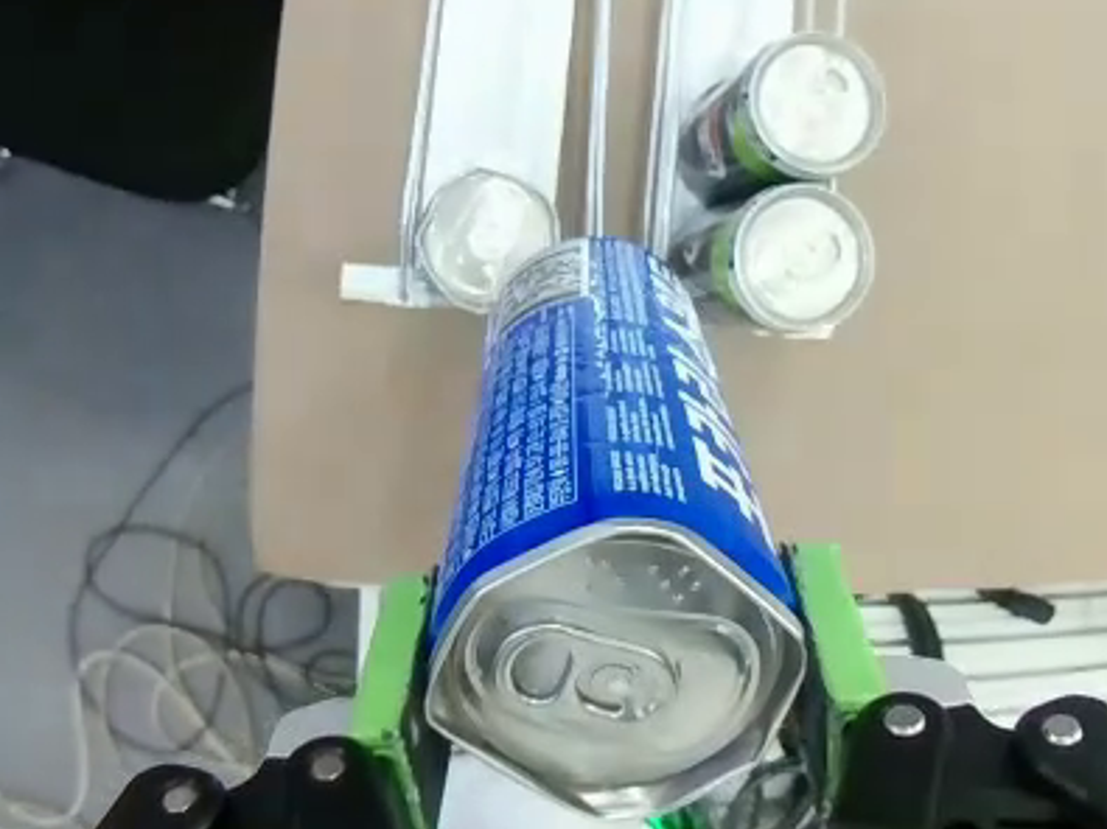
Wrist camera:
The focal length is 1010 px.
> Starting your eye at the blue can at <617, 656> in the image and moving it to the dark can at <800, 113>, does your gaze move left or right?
right
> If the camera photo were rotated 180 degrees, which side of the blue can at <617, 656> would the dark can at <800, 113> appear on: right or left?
left
